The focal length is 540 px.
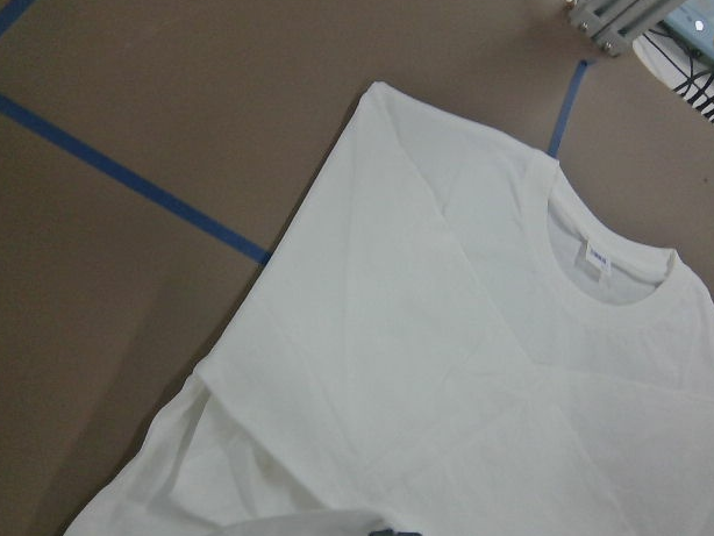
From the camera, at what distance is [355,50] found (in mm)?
447

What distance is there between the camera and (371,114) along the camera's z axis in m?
0.433

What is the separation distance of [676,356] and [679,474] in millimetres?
105

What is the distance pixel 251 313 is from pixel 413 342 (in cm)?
11.9

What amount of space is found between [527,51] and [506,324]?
279mm

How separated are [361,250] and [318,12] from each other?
0.204 metres

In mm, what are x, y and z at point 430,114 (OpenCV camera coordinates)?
(62, -130, 459)

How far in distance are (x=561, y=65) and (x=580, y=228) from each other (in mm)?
174

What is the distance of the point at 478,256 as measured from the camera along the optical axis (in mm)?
437

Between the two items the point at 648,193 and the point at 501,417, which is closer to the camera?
the point at 501,417

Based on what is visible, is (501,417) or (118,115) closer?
(118,115)

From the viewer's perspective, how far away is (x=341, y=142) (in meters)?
0.414

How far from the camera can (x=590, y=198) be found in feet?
1.669

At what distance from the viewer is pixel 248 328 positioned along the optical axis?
0.347 meters

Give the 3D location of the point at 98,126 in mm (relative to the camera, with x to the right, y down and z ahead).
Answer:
(-166, -91, 347)

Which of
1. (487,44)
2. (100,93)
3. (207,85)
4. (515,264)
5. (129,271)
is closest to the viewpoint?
(129,271)

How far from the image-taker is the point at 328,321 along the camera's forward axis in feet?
1.215

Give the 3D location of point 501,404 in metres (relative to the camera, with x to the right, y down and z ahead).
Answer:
(0.109, 0.103, 0.406)

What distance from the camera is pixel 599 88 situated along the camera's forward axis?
21.89 inches

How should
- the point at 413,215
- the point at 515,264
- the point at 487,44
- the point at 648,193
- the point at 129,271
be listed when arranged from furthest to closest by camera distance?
the point at 648,193
the point at 487,44
the point at 515,264
the point at 413,215
the point at 129,271

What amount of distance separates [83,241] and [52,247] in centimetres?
1.6

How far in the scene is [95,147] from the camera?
0.343 meters
